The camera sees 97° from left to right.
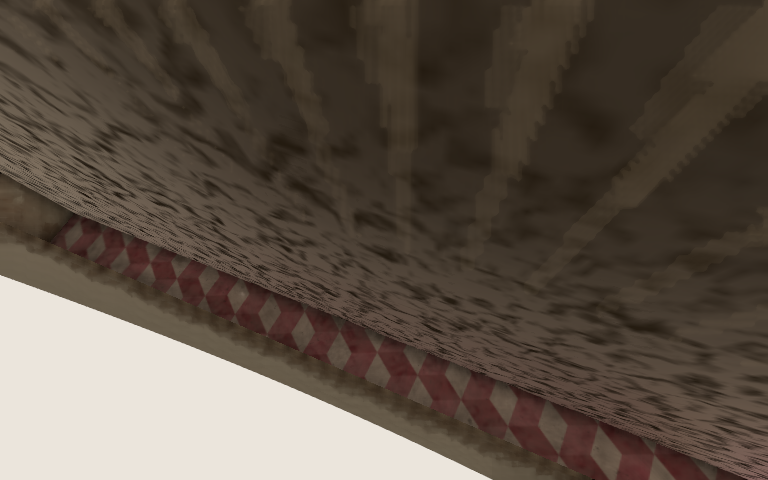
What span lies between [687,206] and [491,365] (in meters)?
0.511

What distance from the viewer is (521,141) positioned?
130mm

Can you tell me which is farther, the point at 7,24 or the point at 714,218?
the point at 7,24

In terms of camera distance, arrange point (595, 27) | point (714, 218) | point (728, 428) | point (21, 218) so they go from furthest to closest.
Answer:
point (21, 218)
point (728, 428)
point (714, 218)
point (595, 27)

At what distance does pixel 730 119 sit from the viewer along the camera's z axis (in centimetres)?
9.5

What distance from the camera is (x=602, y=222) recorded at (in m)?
0.152

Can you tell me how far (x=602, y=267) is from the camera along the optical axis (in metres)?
0.185

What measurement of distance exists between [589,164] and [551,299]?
14.6 centimetres

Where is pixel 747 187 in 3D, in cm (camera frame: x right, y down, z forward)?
(11.7, -1.7, 11.1)

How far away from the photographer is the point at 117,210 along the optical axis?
64.9cm

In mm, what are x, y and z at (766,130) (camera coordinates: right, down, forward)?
(104, -30, 94)

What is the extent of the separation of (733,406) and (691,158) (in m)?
0.329

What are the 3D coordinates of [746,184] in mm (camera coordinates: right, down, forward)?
(116, -18, 110)

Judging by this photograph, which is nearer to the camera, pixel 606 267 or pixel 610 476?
pixel 606 267

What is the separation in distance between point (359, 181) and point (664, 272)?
163 mm

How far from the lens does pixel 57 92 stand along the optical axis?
0.848 feet

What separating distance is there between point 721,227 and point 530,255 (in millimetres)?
85

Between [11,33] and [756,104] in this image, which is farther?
[11,33]

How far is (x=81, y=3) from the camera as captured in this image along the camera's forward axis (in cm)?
15.7

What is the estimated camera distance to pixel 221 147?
0.767 ft

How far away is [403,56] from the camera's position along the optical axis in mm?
117

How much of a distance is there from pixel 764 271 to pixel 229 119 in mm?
264

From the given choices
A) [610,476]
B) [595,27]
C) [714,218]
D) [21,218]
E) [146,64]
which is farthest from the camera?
[21,218]
